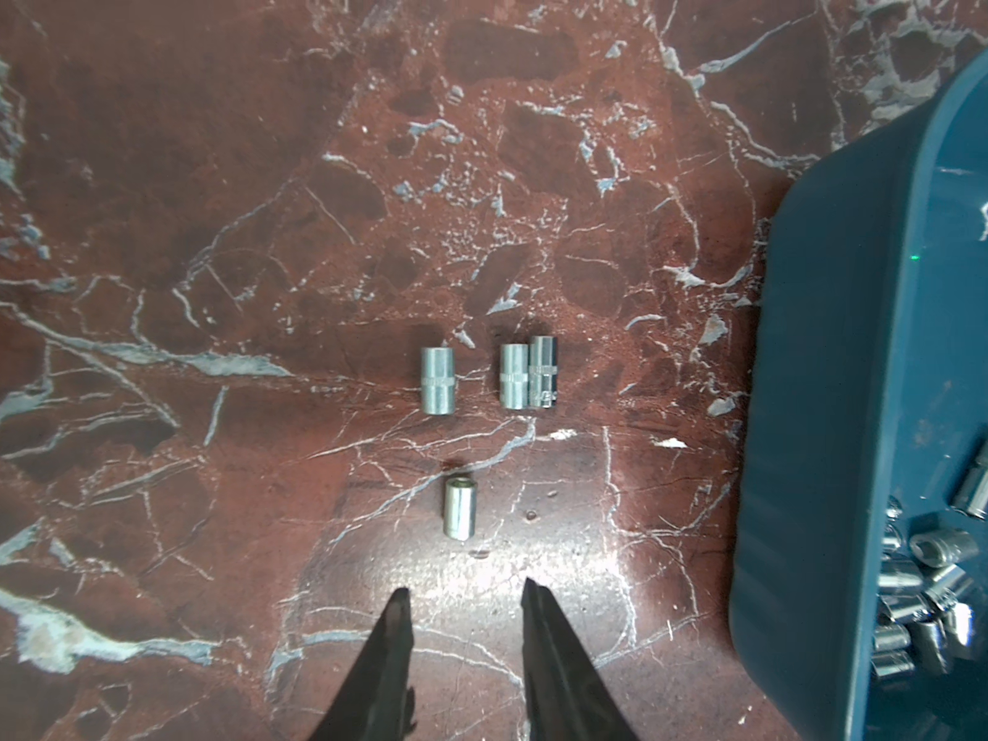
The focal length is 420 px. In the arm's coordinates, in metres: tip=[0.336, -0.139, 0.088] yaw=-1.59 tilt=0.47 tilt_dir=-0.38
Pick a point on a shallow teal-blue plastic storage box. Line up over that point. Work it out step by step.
Shallow teal-blue plastic storage box: at (958, 304)
Where the gripper would land: (440, 503)
Offset right in the image ≈ 0.244 m
Offset up in the image ≈ 0.075 m
Image right, in the arm's axes = (cos(yaw), sin(yaw)) = (cos(-1.59), sin(-1.59)) = (-0.019, -1.000)
Image up, in the arm's axes = (-sin(yaw), cos(yaw)) = (1.000, -0.019)
Move = offset right * image right + offset up * image up = 0.244 * (-0.019, -1.000) + 0.075 * (1.000, -0.019) = (0.070, -0.245) m
Target = tip + move = (0.336, -0.139) + (0.070, -0.245) = (0.406, -0.384) m
Distance to move = sqrt(0.070^2 + (-0.245)^2) = 0.255 m
Lined up to begin with (within 0.02 m)? 0.255 >= 0.02, so no
